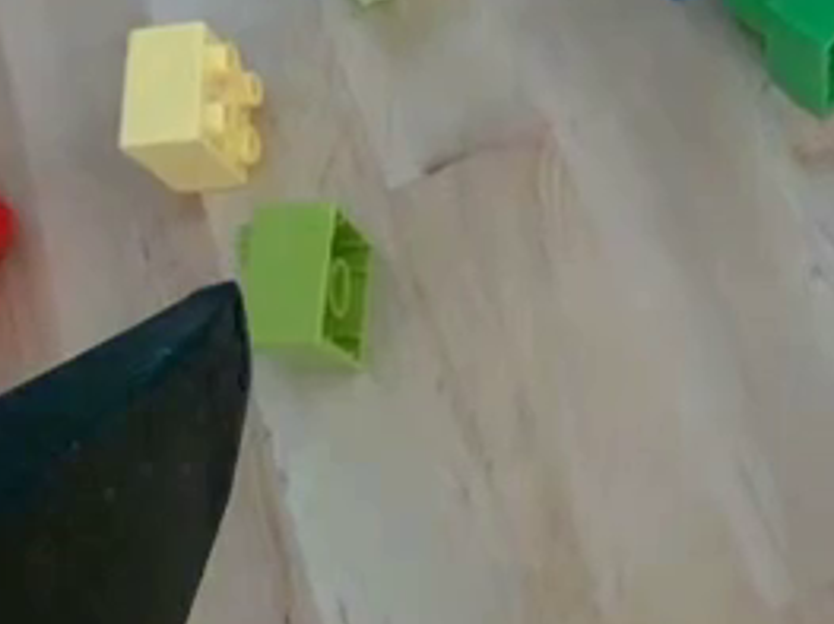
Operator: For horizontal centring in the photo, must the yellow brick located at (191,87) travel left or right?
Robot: Right.
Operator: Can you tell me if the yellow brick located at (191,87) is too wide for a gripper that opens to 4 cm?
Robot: No.
